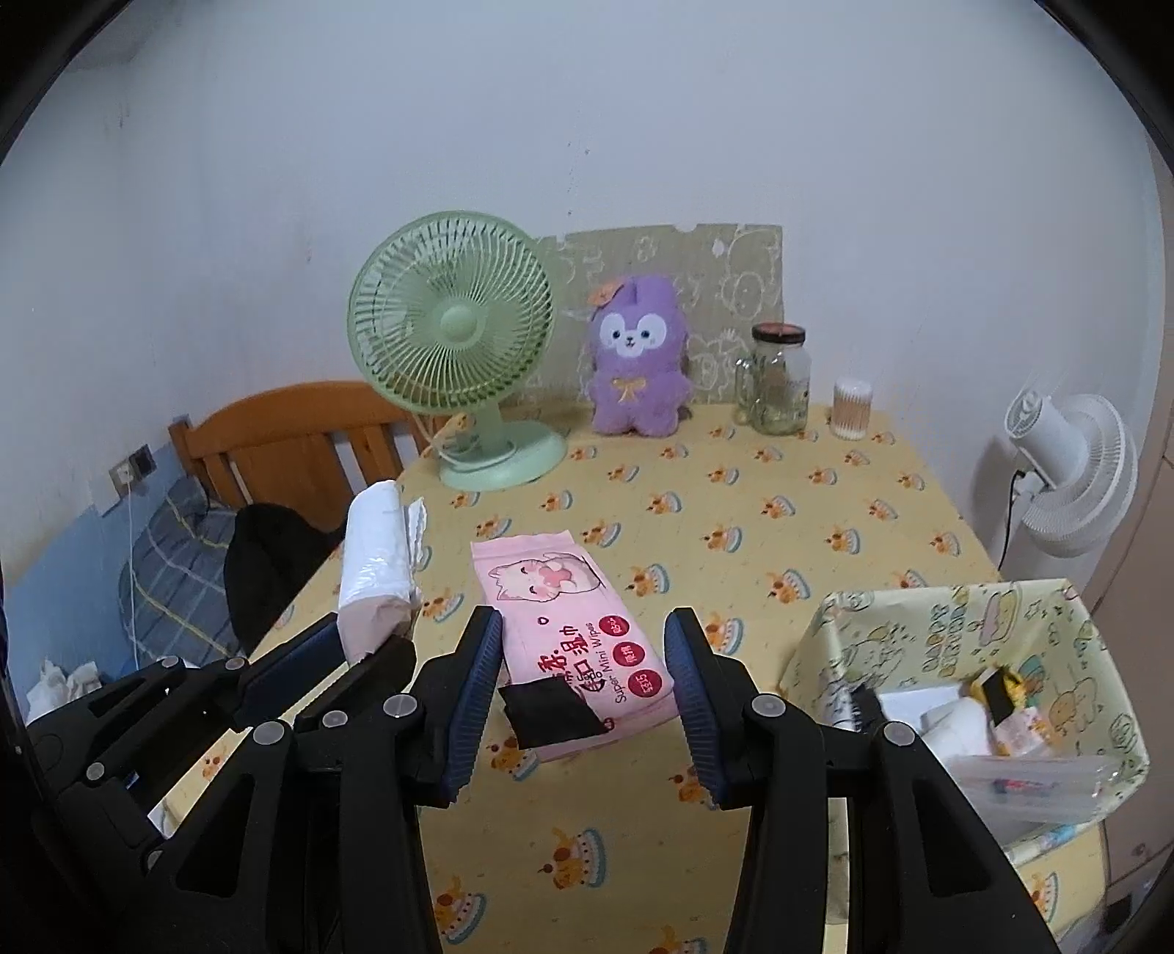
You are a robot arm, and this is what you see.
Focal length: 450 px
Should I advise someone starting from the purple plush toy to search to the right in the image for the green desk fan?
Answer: No.
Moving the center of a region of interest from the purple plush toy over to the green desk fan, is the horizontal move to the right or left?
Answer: Left.
